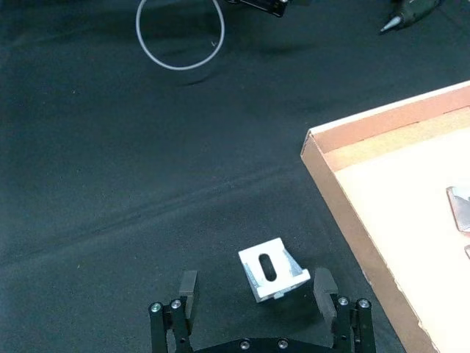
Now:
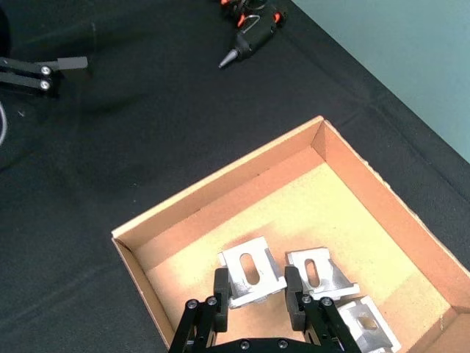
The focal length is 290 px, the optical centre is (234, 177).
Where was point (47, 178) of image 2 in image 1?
[233, 94]
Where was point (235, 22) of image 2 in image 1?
out of view
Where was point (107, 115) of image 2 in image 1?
[281, 56]
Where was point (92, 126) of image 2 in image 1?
[269, 62]
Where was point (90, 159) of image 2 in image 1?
[268, 86]
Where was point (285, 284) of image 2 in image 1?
on the gripper
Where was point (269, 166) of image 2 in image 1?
[430, 116]
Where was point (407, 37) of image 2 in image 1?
out of view
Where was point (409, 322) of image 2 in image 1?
out of view
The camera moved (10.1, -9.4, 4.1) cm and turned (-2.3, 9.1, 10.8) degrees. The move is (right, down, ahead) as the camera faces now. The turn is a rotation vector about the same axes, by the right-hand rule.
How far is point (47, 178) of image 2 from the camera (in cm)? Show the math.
In image 1: (233, 94)
Lens distortion: small
With the camera's turn undone = (233, 94) rotated by (2.3, -9.1, -10.8) degrees = (169, 86)
Parallax in x = 169 - 47 = 122 px
Pixels from centre = 169 - 234 = -65 px
Depth = (focal length * move right - pixels from centre * move ahead) / parallax = (290 * 10.1 - (-65) * 4.1) / 122 = (2929 - (-266.5)) / 122 = 3195.5 / 122 = 26.2 cm
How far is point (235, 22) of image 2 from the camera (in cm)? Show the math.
In image 1: out of view, so can't triangulate
Depth ≈ 35.6 cm
